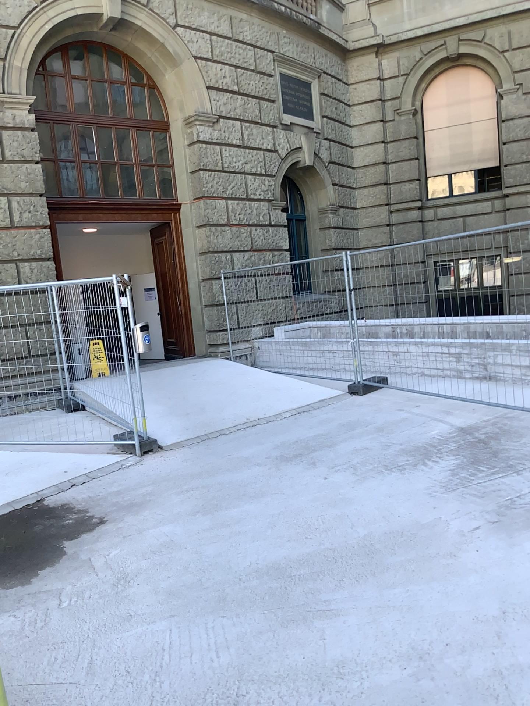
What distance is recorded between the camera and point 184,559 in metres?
3.72

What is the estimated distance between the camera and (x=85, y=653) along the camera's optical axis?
2.84 meters

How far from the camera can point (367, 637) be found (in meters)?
2.68

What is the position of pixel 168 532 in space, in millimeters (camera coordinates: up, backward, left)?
(-1337, -4191, 681)

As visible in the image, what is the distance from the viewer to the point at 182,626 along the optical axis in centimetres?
296

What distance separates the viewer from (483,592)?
2.93m

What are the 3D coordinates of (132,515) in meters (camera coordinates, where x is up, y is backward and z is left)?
(-1.33, -4.59, 1.03)

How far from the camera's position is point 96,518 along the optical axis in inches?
181

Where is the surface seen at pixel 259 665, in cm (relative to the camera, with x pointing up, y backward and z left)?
(-140, -257, 2)

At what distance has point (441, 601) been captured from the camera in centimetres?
290

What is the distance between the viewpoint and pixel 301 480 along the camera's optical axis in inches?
196

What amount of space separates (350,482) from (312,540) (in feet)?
3.49

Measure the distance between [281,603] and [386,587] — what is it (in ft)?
1.83

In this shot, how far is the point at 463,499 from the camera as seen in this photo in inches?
162
